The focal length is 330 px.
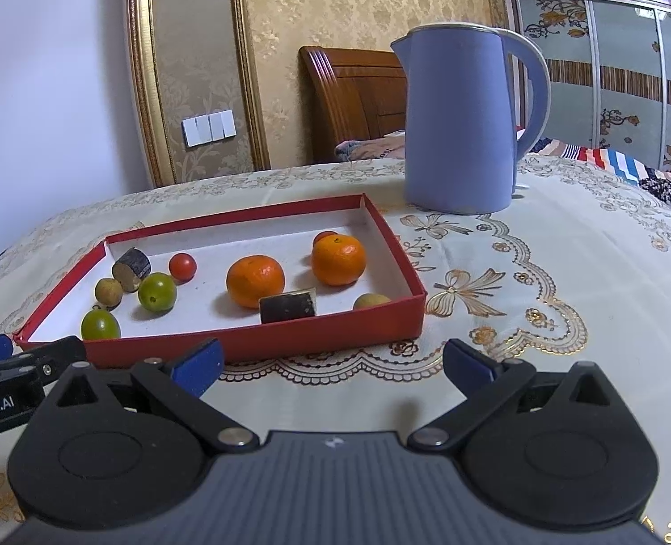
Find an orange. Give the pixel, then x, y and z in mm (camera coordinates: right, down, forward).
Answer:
(338, 260), at (2, -9, 251)

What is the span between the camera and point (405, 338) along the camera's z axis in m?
0.208

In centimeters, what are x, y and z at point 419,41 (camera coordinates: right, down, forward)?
(10.0, -26.9, 31.3)

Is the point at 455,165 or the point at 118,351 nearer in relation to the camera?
the point at 118,351

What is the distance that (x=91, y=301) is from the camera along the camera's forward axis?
0.914 feet

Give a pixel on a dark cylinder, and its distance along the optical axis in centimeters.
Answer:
(288, 307), 19.6 centimeters

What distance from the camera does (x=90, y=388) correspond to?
65mm

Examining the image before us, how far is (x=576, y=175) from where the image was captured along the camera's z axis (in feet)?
1.609

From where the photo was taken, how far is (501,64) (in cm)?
30.5

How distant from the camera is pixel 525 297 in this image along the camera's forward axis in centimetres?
22.7

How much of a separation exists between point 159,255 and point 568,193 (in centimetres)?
58.0

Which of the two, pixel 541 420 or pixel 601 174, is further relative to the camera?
pixel 601 174

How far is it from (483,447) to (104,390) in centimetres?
8.4

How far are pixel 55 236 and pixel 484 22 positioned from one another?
9.589 feet

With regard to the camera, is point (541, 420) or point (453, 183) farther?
point (453, 183)

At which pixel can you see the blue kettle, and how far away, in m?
(463,124), 0.335 m

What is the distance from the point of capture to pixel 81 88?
675 millimetres

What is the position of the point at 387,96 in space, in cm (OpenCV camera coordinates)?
(23.8, -78.8, 134.1)

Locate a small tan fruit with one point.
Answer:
[372,301]

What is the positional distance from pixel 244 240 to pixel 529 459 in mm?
346

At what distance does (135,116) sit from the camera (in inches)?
31.88

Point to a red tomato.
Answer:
(324, 235)
